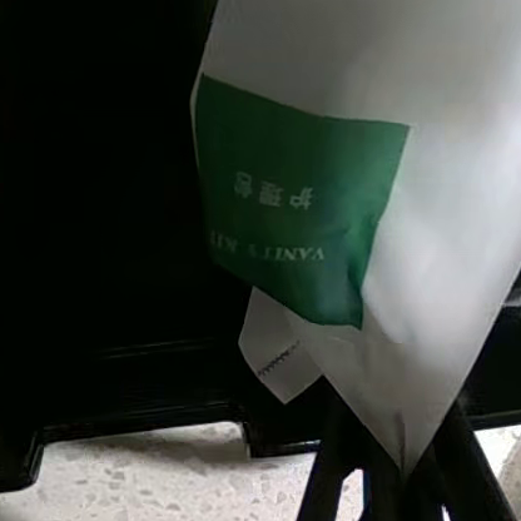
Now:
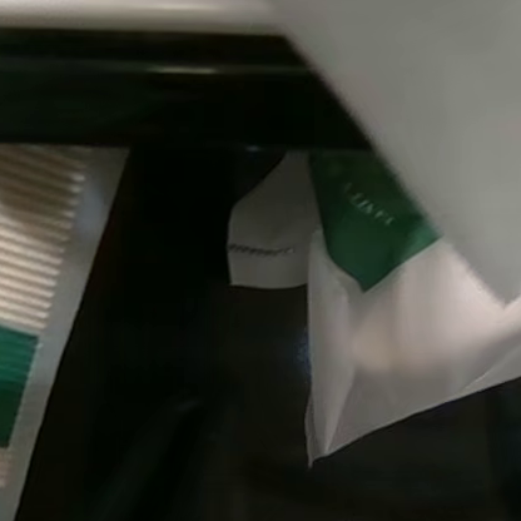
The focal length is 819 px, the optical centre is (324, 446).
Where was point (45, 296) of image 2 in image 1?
out of view
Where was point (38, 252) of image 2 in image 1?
out of view
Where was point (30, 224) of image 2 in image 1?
out of view
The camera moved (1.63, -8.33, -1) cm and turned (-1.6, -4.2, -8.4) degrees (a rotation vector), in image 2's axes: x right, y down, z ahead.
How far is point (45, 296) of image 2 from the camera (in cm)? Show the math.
Same point in image 1: out of view, so can't triangulate
Depth ≈ 13.6 cm
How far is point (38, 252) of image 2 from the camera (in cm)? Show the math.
Same point in image 1: out of view, so can't triangulate
Depth ≈ 13.0 cm
